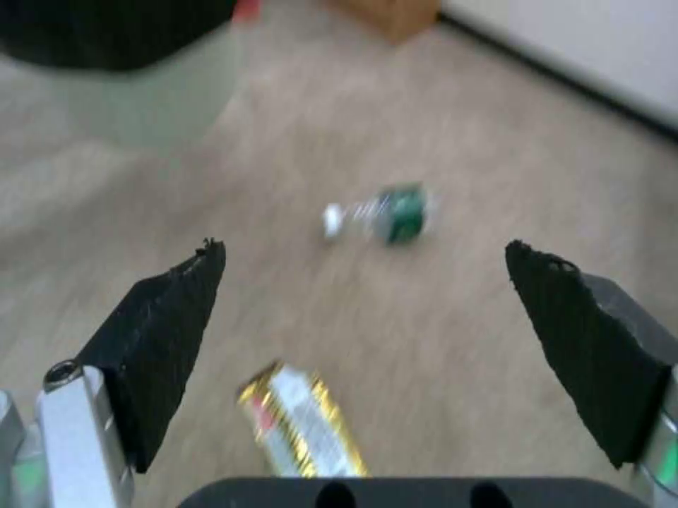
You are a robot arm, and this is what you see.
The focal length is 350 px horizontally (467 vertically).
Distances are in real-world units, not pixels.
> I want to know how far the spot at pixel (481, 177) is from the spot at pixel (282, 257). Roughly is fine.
The distance separating the spot at pixel (481, 177) and the spot at pixel (282, 257) is roughly 431 mm.
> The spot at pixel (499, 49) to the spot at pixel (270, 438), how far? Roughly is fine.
The straight-line distance between the spot at pixel (499, 49) and the spot at pixel (270, 438) is 1138 mm.
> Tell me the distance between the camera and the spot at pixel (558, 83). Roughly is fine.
The z-distance from the camera to the spot at pixel (558, 83) is 1036 mm.
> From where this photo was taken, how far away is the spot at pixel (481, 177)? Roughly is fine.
From the viewpoint of this photo, the spot at pixel (481, 177) is 681 mm away.
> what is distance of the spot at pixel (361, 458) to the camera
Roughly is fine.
The spot at pixel (361, 458) sits 348 mm from the camera.
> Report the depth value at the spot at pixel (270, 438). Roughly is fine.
Looking through the camera, the spot at pixel (270, 438) is about 342 mm away.
